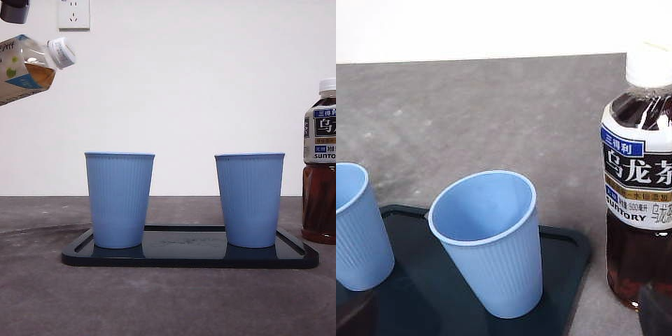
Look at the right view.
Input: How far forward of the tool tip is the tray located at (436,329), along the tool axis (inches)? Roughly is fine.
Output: about 8 inches
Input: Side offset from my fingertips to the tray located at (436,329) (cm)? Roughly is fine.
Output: left 6 centimeters
